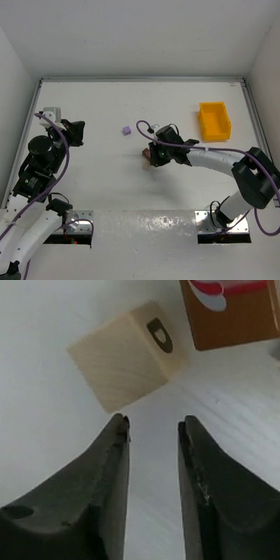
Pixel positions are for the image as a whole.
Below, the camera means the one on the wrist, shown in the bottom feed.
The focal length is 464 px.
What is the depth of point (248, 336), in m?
0.15
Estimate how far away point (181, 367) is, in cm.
17.4
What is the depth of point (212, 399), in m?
0.19
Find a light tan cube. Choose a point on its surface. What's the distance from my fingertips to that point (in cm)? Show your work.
Where the fingertips would meet: pixel (152, 425), depth ≈ 14.9 cm
Light tan cube: pixel (127, 353), depth ≈ 16.3 cm
Forward = object depth − fingertip depth = 16.3 − 14.9 = 1.4 cm
Right of the fingertips ≈ -0.9 cm
Down from the fingertips ≈ -2.3 cm
Distance = √(forward² + right² + down²) = √(1.4² + (-0.9)² + (-2.3)²) = 2.8 cm
